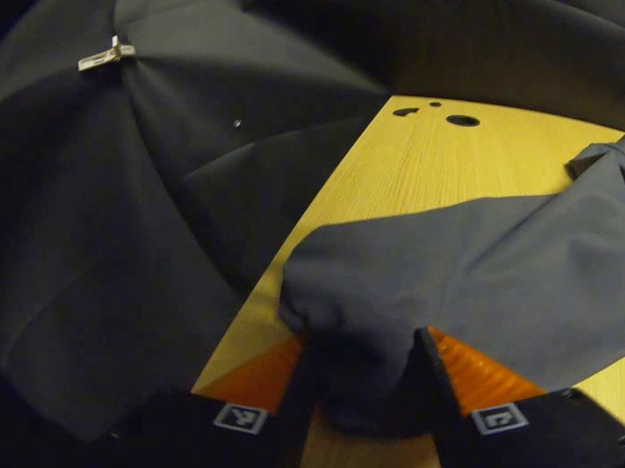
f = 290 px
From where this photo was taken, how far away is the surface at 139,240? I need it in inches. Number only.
16.4

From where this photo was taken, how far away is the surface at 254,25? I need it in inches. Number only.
14.7

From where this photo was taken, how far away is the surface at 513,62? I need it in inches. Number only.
12.4

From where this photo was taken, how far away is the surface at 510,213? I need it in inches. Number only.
7.2

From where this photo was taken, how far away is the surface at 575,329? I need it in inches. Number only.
4.1

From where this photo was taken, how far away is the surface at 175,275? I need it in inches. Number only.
18.3

